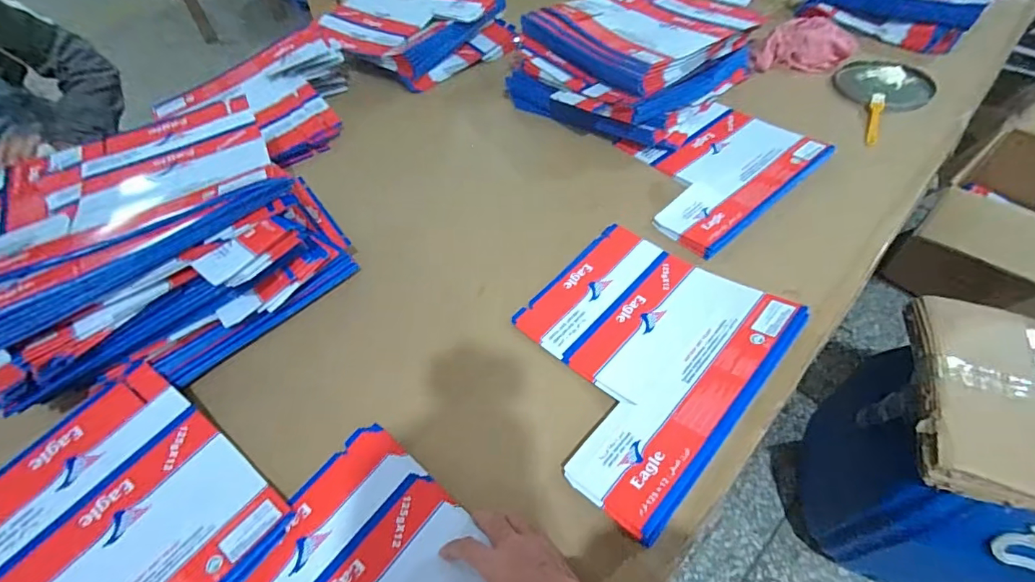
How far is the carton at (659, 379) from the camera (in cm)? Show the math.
Opposite edges: (787, 298), (625, 532)
Physical size ≈ 35.7 cm
Size in pixels = √((787 - 625)² + (532 - 298)²) = 285 px
Focal length ≈ 470 px
Distance = focal length · physical size / size in pixels = 470 · 35.7 / 285 = 58.9 cm
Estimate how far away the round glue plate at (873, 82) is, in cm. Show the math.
Opposite edges: (830, 78), (935, 94)
Physical size ≈ 21.1 cm
Size in pixels = √((935 - 830)² + (94 - 78)²) = 106 px
Distance = focal length · physical size / size in pixels = 470 · 21.1 / 106 = 93.6 cm
